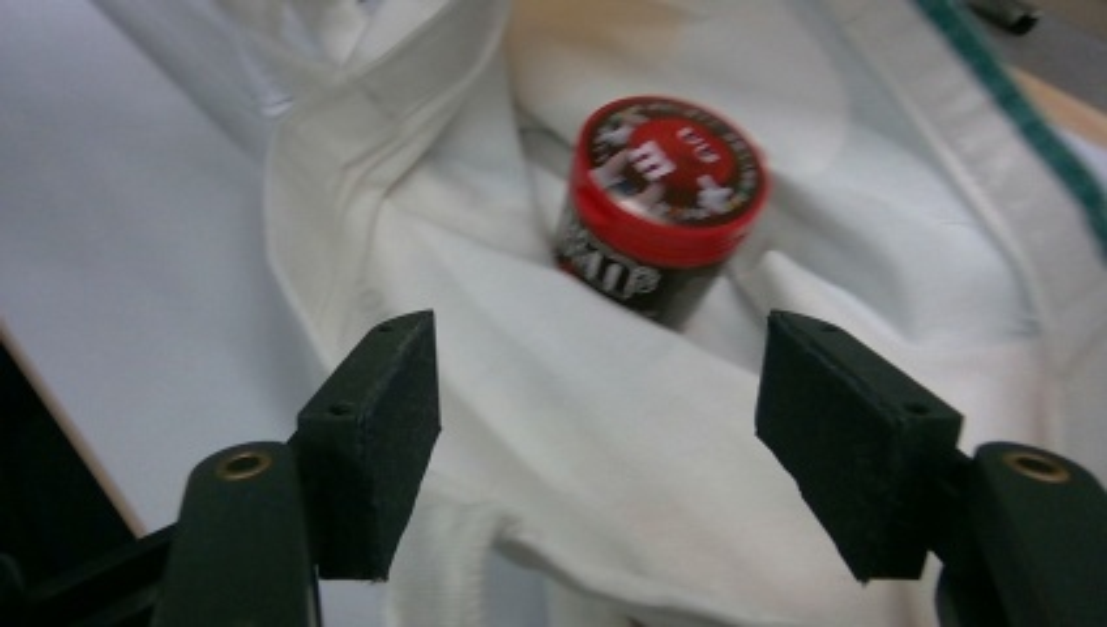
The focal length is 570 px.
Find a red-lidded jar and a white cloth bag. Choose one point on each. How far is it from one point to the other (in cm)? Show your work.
Red-lidded jar: at (667, 176), depth ~ 17.5 cm
White cloth bag: at (609, 476), depth ~ 16.6 cm
Offset in the image plane ~ 9.2 cm
Depth offset = 17.5 - 16.6 = 0.9 cm
Straight-line distance = sqrt(offset in the image plane**2 + depth offset**2) = sqrt(9.2**2 + 0.9**2) = 9.2 cm
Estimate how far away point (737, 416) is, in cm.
17.2
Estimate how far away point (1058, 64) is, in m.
1.60
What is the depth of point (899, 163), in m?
0.22
